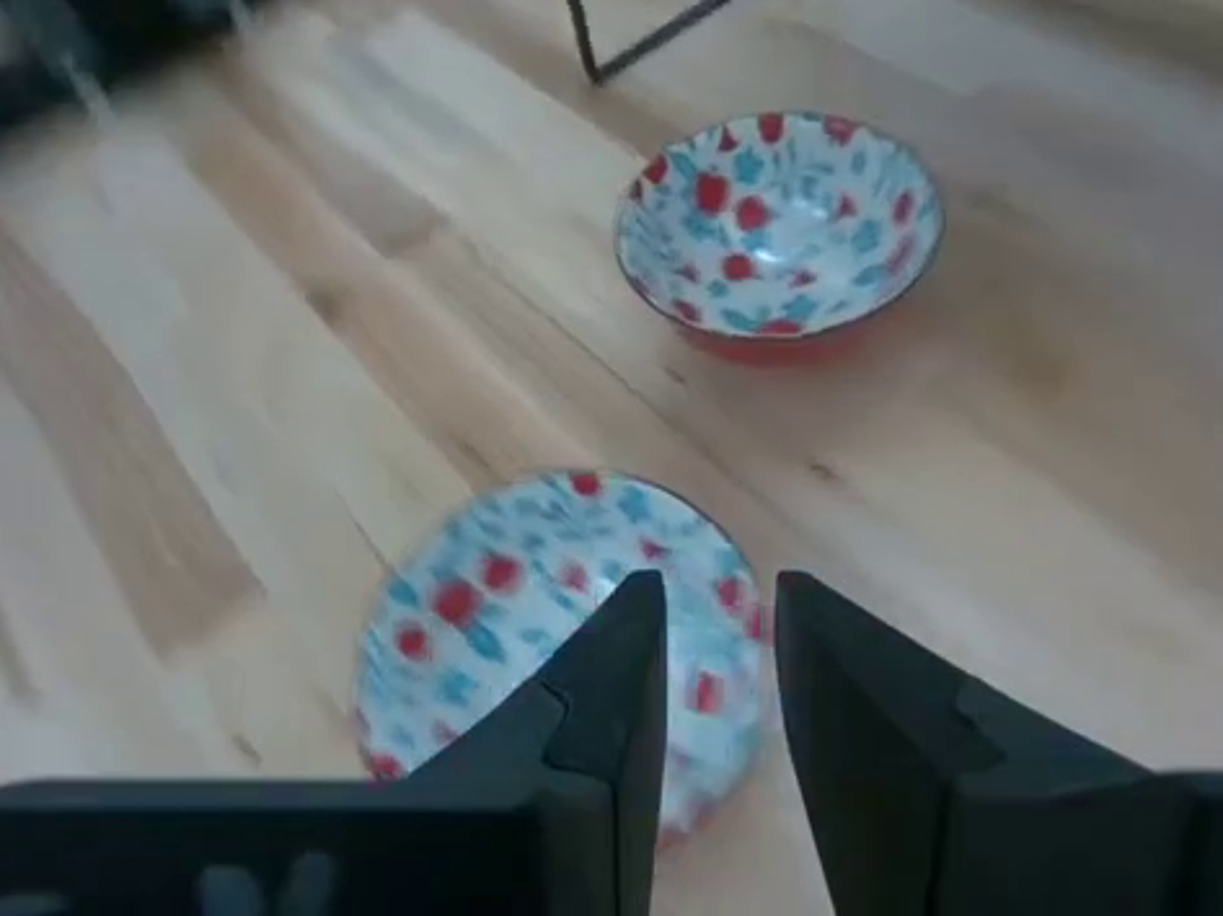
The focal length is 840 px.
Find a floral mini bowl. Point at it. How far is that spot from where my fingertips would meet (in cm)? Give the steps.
Where the fingertips would meet: at (720, 597), depth: about 10.9 cm
Floral mini bowl: at (776, 208), depth: about 36.4 cm
Ahead = object depth - fingertip depth = 36.4 - 10.9 = 25.5 cm
Right of the fingertips: about 4.9 cm
Down from the fingertips: about -12.5 cm
Straight-line distance = sqrt(ahead^2 + right^2 + down^2) = sqrt(25.5^2 + 4.9^2 + (-12.5)^2) = 28.8 cm
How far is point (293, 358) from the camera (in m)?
0.39
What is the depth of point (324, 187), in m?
0.46
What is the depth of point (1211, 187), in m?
0.36
